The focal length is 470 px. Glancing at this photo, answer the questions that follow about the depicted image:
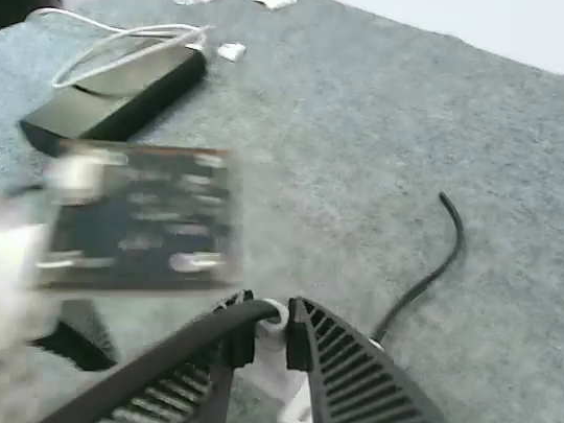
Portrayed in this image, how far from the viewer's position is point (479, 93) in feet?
1.152

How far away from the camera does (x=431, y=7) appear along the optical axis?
432 millimetres

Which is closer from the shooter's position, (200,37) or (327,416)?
(327,416)

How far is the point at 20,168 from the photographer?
32.7 cm

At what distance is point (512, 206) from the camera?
275 mm

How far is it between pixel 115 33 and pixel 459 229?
35.5 centimetres

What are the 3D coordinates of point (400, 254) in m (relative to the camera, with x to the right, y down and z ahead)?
(0.066, 0.024, 0.258)

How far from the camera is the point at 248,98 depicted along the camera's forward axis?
0.365 metres

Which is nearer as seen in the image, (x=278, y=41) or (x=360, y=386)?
(x=360, y=386)

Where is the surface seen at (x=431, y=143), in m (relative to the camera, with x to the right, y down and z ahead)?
(0.102, -0.046, 0.317)

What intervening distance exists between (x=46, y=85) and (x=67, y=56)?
4.3 centimetres

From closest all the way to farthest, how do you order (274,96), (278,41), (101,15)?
(274,96)
(278,41)
(101,15)

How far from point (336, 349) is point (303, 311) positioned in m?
0.018

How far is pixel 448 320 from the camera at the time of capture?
23.0 cm

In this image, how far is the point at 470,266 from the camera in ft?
0.818

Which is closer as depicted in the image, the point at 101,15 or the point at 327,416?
the point at 327,416

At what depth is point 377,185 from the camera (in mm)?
294

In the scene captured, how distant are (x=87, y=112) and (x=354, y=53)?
21.6cm

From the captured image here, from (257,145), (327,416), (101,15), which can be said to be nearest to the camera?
(327,416)

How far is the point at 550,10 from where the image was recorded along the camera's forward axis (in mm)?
364

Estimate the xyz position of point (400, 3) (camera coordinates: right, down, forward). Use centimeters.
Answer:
(11.4, -20.0, 45.1)

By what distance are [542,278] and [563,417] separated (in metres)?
0.072

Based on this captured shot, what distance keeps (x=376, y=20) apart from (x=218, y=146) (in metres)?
0.214
